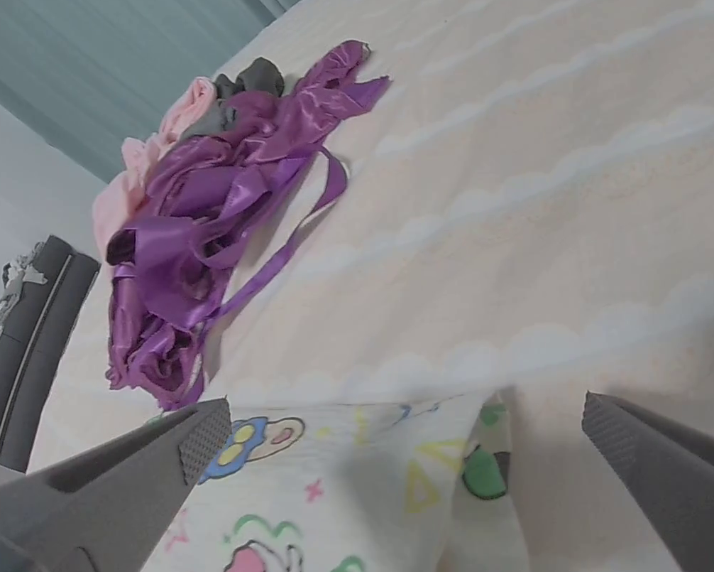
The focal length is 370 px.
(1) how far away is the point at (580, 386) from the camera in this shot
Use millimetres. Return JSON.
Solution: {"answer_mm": 108}
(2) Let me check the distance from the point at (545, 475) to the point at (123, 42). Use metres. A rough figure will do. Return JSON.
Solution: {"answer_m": 1.93}
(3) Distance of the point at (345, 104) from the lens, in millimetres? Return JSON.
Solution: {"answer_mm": 285}
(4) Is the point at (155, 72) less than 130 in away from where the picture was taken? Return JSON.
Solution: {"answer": true}
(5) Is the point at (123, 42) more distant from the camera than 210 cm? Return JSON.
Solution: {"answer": false}
